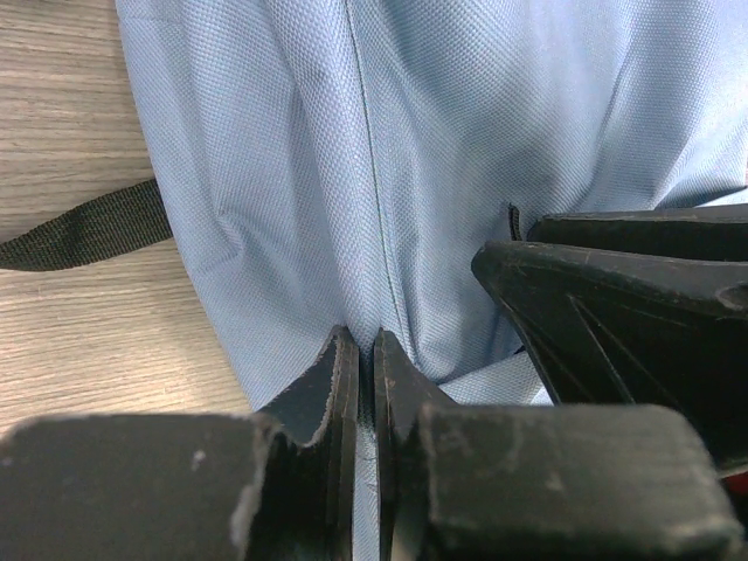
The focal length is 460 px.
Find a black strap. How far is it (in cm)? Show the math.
Location: (123, 221)
Edges: (73, 209), (90, 262)
Apparent size = sqrt((90 - 73)^2 + (262 - 209)^2) = 56 px
Real size: about 2.3 cm
Depth = focal length * real size / apparent size = 460 * 2.3 / 56 = 18.9 cm
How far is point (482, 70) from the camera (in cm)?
13.7
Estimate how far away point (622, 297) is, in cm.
11.4
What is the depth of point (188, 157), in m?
0.146
